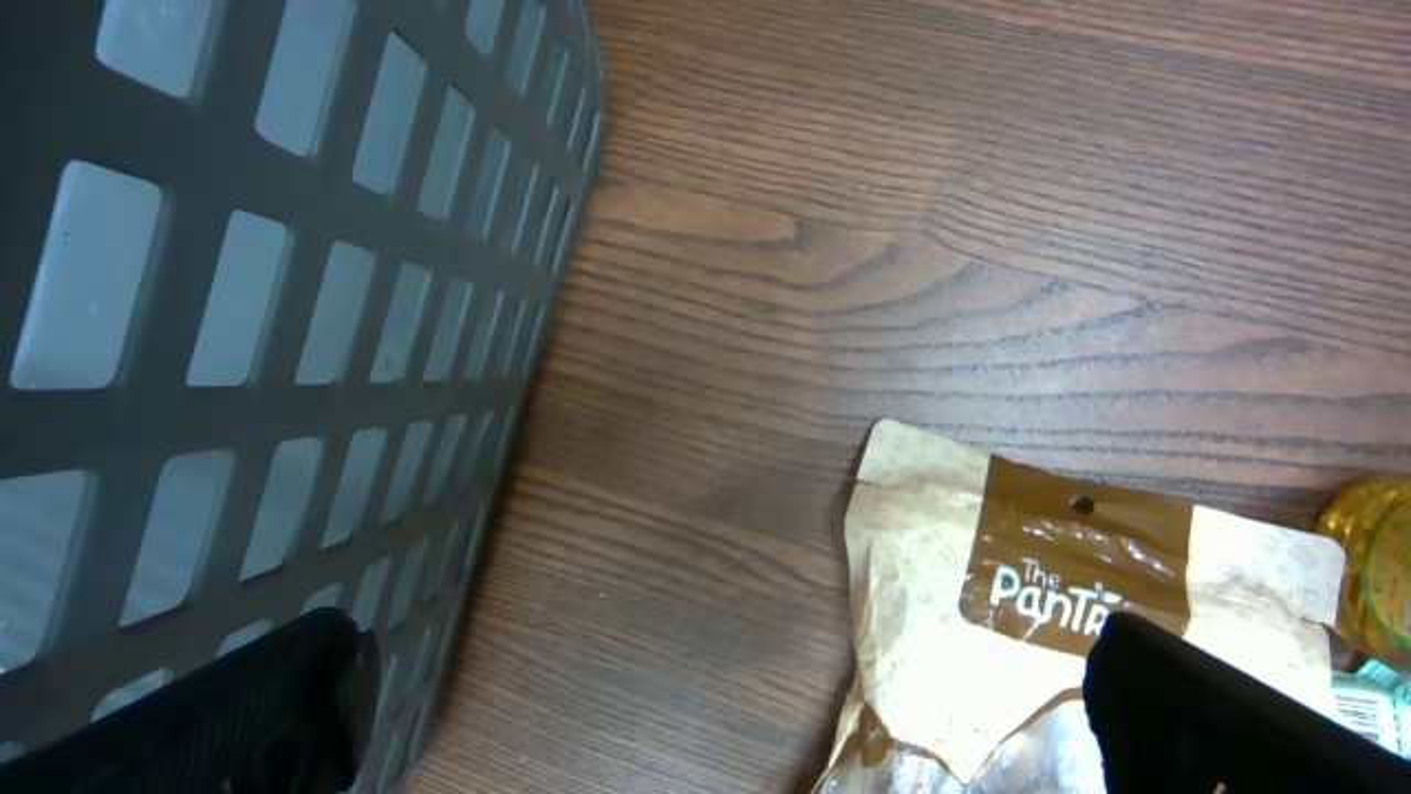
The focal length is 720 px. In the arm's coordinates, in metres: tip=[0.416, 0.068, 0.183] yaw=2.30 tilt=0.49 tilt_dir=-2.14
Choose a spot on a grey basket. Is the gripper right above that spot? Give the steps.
Grey basket: at (243, 331)
Spot straight below the gripper: (772, 495)
Error right in the image ≈ -0.075 m
Error up in the image ≈ 0.044 m
Image right, in the arm's axes = (cos(yaw), sin(yaw)) = (cos(2.30), sin(2.30)) = (-0.666, 0.746)
Image up, in the arm's axes = (-sin(yaw), cos(yaw)) = (-0.746, -0.666)
Move = error right × image right + error up × image up = -0.075 × (-0.666, 0.746) + 0.044 × (-0.746, -0.666) = (0.017, -0.085) m
Goal = tip + move = (0.416, 0.068) + (0.017, -0.085) = (0.433, -0.017) m
Distance to move = √(0.017² + (-0.085)²) = 0.087 m
Lined up (within 0.02 m)? 0.087 ≥ 0.02, so no
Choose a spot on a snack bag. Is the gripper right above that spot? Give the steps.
Snack bag: at (1059, 576)
Spot straight below the gripper: (772, 495)
Error right in the image ≈ 0.096 m
Error up in the image ≈ -0.020 m
Image right, in the arm's axes = (cos(yaw), sin(yaw)) = (cos(2.30), sin(2.30)) = (-0.666, 0.746)
Image up, in the arm's axes = (-sin(yaw), cos(yaw)) = (-0.746, -0.666)
Move = error right × image right + error up × image up = 0.096 × (-0.666, 0.746) + (-0.020) × (-0.746, -0.666) = (-0.049, 0.085) m
Goal = tip + move = (0.416, 0.068) + (-0.049, 0.085) = (0.367, 0.153) m
Distance to move = √((-0.049)² + 0.085²) = 0.098 m
Lined up (within 0.02 m)? 0.098 ≥ 0.02, so no
